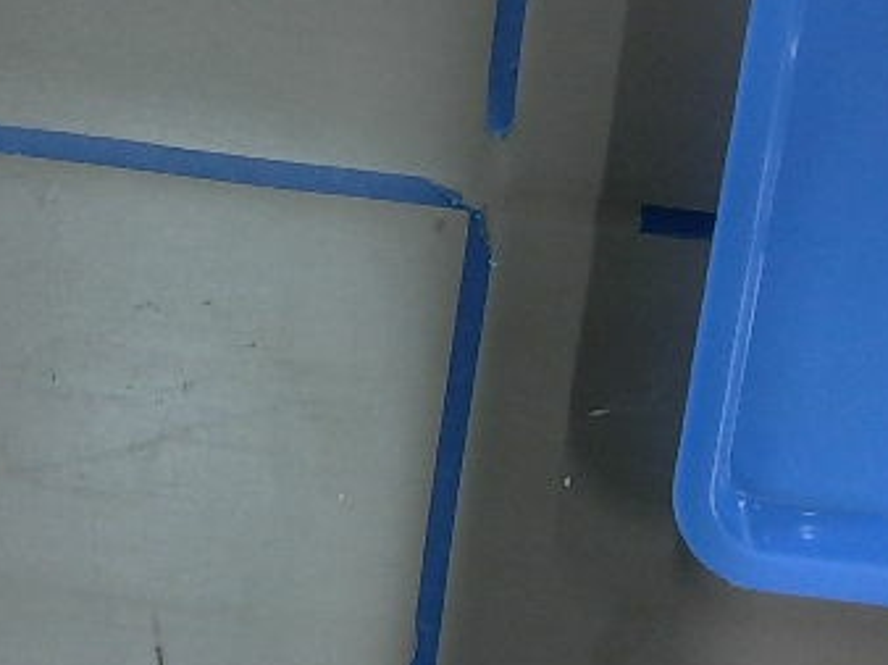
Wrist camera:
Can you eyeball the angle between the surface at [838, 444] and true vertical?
90°

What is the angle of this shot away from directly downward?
14°

